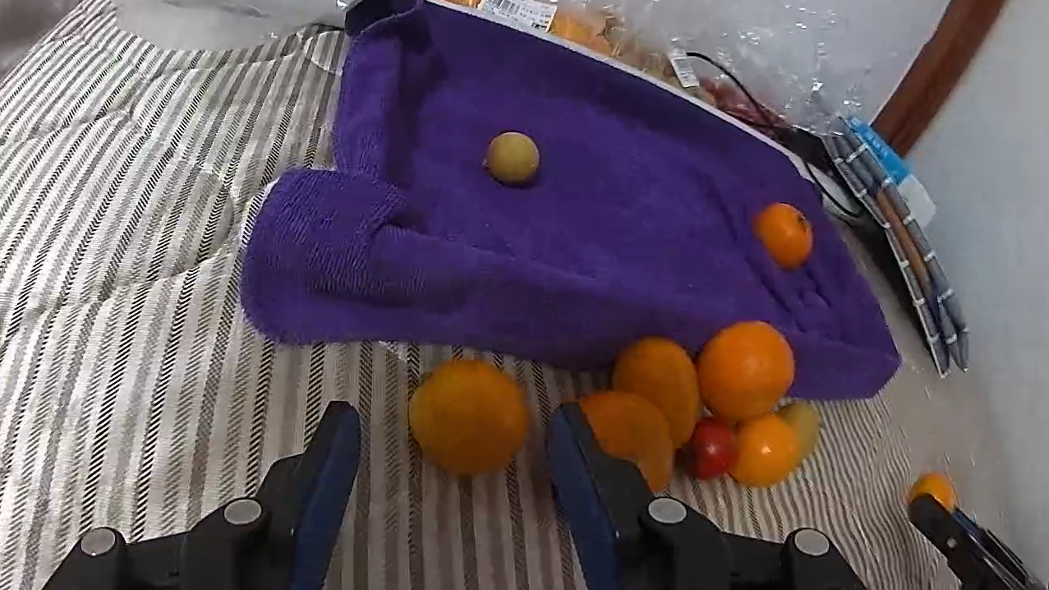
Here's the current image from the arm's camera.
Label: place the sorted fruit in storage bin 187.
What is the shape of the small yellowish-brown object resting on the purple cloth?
The object is round, much like a ball.
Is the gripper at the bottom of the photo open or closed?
The gripper is open, with a clear gap between its two fingers.
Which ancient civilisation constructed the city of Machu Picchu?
Machu Picchu was constructed by the Inca civilisation.
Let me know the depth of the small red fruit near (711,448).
6.4 inches
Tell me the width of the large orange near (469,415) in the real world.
1.3 inches
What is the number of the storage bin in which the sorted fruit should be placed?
The sorted fruit should be placed in storage bin 187.
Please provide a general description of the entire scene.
A gripper with two dark fingers is positioned over a striped fabric surface on which several fruits, mostly orange in colour, are gathered. Behind them lies a purple cloth with a couple of small round items on it. Clear plastic packaging and a pale wall are visible in the background.
